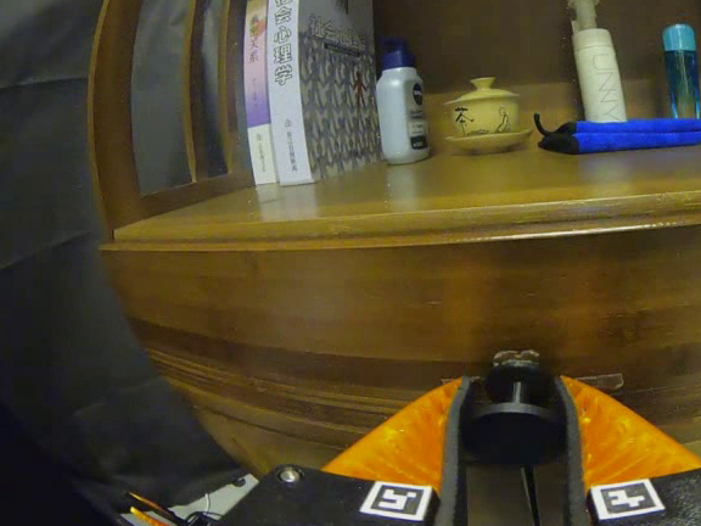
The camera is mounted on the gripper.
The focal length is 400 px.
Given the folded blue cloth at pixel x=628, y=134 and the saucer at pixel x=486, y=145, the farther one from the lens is the saucer.
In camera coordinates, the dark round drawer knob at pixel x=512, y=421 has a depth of five inches.
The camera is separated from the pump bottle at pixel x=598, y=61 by eleven inches.
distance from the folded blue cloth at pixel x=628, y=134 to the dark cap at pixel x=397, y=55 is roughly nine inches
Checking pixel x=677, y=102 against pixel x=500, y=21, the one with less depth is pixel x=677, y=102.
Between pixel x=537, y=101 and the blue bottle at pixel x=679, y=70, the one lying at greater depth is pixel x=537, y=101.
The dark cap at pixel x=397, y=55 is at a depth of thirteen inches.
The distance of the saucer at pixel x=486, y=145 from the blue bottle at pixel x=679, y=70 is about nine inches.
